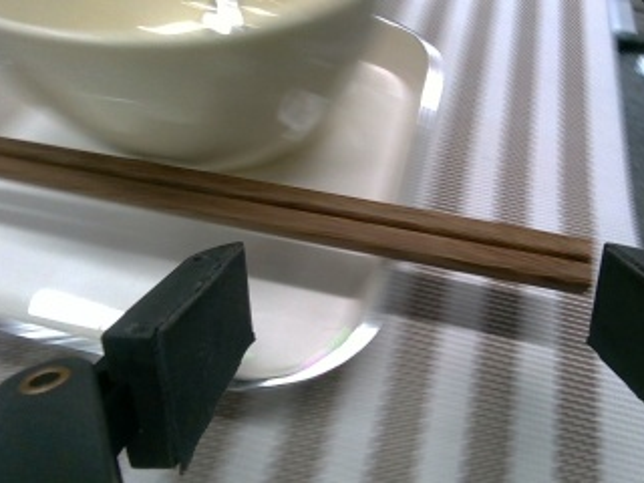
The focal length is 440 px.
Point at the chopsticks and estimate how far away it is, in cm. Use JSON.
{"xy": [288, 214], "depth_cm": 11.6}
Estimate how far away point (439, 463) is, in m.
0.107
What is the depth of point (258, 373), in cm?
11.4
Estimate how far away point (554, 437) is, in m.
0.112
